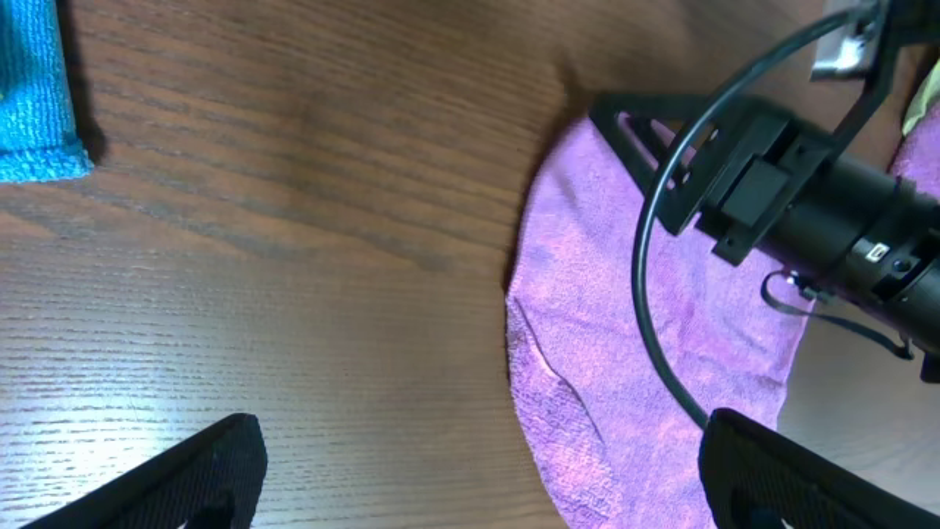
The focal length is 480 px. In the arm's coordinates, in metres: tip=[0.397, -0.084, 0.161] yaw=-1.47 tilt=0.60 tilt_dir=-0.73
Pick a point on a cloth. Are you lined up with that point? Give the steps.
Cloth: at (611, 434)
Spot straight below the gripper: (325, 308)
Gap right in the picture ≈ 0.196 m
Gap up in the picture ≈ -0.101 m
Picture right, in the arm's axes = (cos(yaw), sin(yaw)) = (cos(-1.47), sin(-1.47)) = (0.101, -0.995)
Picture up, in the arm's axes = (-sin(yaw), cos(yaw)) = (0.995, 0.101)
Move = gap right × picture right + gap up × picture up = 0.196 × (0.101, -0.995) + (-0.101) × (0.995, 0.101) = (-0.081, -0.205) m
New position = tip + move = (0.397, -0.084) + (-0.081, -0.205) = (0.316, -0.289) m
Length of the move = √((-0.081)² + (-0.205)²) = 0.220 m
Lined up (within 0.02 m)? 0.220 ≥ 0.02, so no
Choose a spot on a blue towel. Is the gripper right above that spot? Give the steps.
Blue towel: at (44, 155)
Spot straight below the gripper: (325, 308)
Gap right in the picture ≈ -0.105 m
Gap up in the picture ≈ 0.067 m
Picture right, in the arm's axes = (cos(yaw), sin(yaw)) = (cos(-1.47), sin(-1.47)) = (0.101, -0.995)
Picture up, in the arm's axes = (-sin(yaw), cos(yaw)) = (0.995, 0.101)
Move = gap right × picture right + gap up × picture up = -0.105 × (0.101, -0.995) + 0.067 × (0.995, 0.101) = (0.056, 0.111) m
New position = tip + move = (0.397, -0.084) + (0.056, 0.111) = (0.453, 0.027) m
Length of the move = √(0.056² + 0.111²) = 0.124 m
Lined up (within 0.02 m)? 0.124 ≥ 0.02, so no
